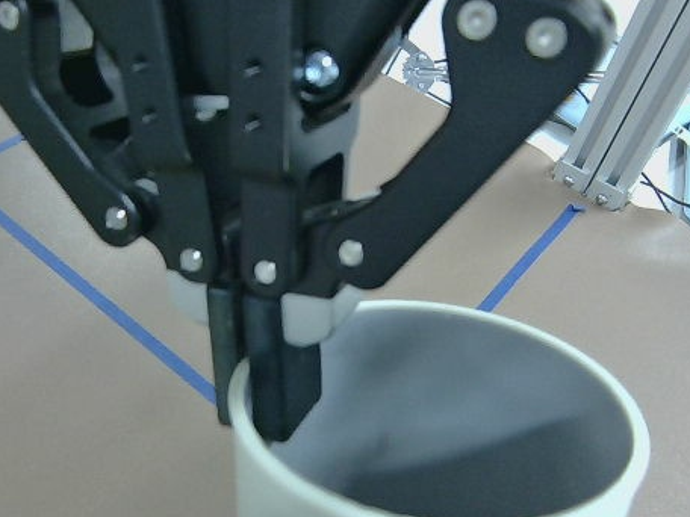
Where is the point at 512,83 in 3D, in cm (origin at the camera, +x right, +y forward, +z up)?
(2.6, 11.3, 2.8)

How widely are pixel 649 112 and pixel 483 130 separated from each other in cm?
50.8

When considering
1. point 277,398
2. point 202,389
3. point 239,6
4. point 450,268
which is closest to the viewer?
point 239,6

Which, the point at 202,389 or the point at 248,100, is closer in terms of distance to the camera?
the point at 248,100

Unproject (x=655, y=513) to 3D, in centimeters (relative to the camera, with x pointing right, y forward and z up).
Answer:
(19.3, 43.9, -15.9)

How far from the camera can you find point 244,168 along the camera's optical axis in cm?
13.2

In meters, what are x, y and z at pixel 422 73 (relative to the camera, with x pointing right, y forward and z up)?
(0.096, 0.877, 0.230)

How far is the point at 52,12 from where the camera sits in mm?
139

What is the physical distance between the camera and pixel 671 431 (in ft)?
1.585

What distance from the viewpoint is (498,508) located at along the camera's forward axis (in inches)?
7.26

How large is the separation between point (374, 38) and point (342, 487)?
0.409 feet

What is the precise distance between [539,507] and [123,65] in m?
0.141

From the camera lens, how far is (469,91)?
116 millimetres

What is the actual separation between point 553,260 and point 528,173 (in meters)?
0.110

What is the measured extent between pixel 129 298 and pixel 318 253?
0.383 meters

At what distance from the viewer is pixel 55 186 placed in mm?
561

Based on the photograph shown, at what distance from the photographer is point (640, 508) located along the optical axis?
17.33 inches

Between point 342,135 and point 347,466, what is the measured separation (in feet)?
0.315

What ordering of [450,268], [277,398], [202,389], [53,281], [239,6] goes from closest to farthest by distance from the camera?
[239,6], [277,398], [202,389], [53,281], [450,268]

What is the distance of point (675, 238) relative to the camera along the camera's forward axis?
0.622 meters

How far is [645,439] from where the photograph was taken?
14.7 cm

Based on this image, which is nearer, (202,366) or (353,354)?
(353,354)

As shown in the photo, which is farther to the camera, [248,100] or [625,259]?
[625,259]
